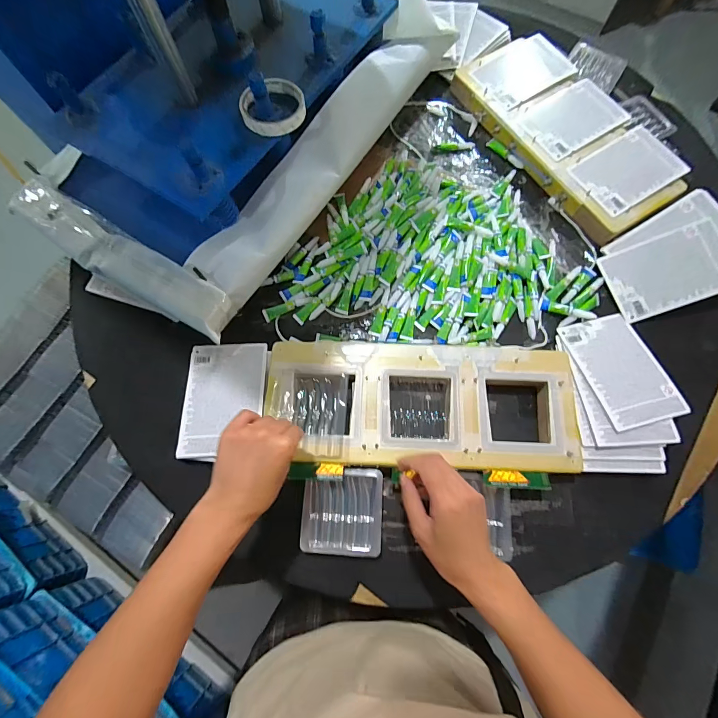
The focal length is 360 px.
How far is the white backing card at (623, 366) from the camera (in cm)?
53.4
